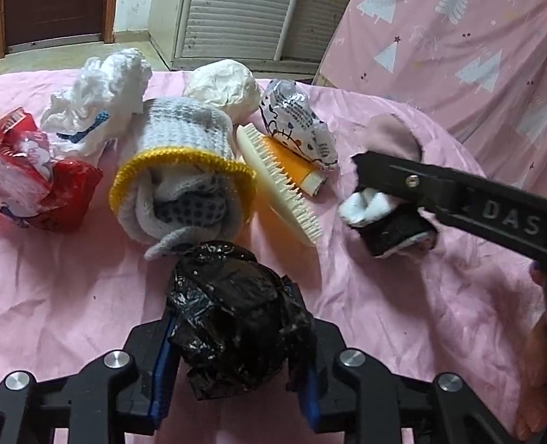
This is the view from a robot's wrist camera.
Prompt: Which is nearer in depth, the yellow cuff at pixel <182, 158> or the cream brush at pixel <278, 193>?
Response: The yellow cuff

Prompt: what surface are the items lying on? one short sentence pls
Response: They are lying on a pink cloth.

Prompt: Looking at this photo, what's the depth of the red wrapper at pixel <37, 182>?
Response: 10.1cm

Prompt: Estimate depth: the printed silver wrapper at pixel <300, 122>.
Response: 18.9cm

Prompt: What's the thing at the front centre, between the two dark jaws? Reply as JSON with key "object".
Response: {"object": "crumpled black plastic"}

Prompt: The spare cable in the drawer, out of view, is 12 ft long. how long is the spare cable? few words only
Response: 12 ft

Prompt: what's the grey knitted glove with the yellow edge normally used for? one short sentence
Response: It is worn to protect the hand during work.

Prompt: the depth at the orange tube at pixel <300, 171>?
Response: 19.9cm

